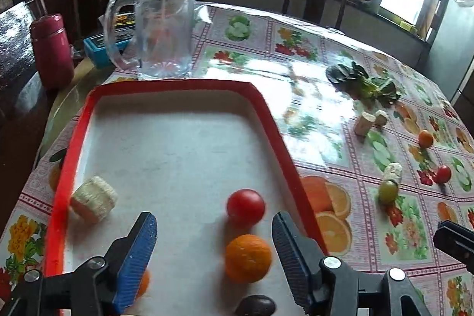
Is the small red tomato at <245, 207> more than 0.07 m wide, edge to edge?
=> no
What's farther from the viewpoint: the red-rimmed white tray or the small red tomato at <245, 207>?
=> the red-rimmed white tray
Please compute the straight-line distance between the red-rimmed white tray at <175, 146> and the small red tomato at <245, 207>. Report lengths in m.
=> about 0.105 m
